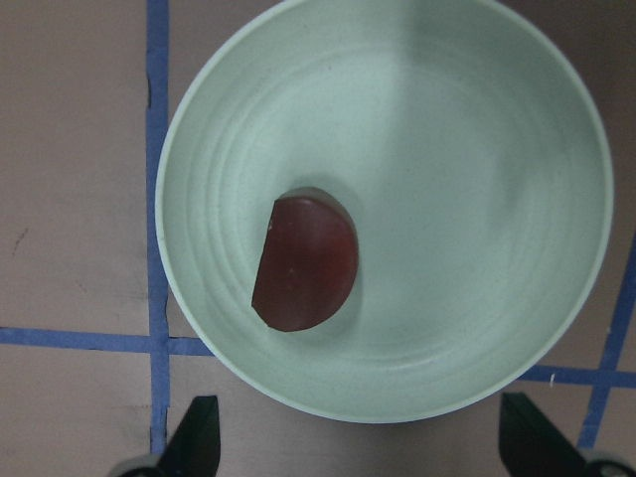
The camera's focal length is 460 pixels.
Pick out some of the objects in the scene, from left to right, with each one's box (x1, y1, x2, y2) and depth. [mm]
light green bowl: [156, 0, 613, 422]; 214 mm
dark red plastic object: [251, 188, 358, 332]; 190 mm

